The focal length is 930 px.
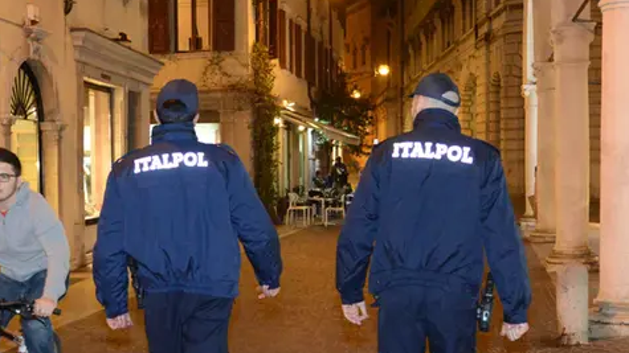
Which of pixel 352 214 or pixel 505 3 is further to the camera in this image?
pixel 505 3

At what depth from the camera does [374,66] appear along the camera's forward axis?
7113cm

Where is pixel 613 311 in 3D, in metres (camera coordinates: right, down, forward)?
(2.72, 1.23, 8.42)

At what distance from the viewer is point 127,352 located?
804 centimetres

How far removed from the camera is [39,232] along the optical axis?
16.5 feet

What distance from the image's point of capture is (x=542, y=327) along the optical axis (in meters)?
8.99

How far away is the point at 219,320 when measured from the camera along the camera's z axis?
13.2ft

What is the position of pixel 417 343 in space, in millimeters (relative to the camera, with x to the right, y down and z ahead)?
(439, 710, 3943)

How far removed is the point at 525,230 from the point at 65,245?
16.6 m

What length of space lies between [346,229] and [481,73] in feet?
106

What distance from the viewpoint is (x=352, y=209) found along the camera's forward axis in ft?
13.4

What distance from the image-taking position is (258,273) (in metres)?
4.18

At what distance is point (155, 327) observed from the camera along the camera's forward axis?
4068 millimetres

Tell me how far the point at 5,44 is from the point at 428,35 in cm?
4112

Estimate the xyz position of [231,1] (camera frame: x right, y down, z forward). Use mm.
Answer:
(-1946, -4074, 21928)

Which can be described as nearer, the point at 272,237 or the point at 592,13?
the point at 272,237

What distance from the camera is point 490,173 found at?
13.0 ft

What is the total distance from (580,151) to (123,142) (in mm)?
7831

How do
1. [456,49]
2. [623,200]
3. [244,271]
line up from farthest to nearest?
1. [456,49]
2. [244,271]
3. [623,200]

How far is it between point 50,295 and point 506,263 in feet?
7.74

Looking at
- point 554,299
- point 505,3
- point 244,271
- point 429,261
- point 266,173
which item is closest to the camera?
point 429,261

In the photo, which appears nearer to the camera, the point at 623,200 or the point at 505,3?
the point at 623,200

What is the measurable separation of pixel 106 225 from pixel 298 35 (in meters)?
24.6
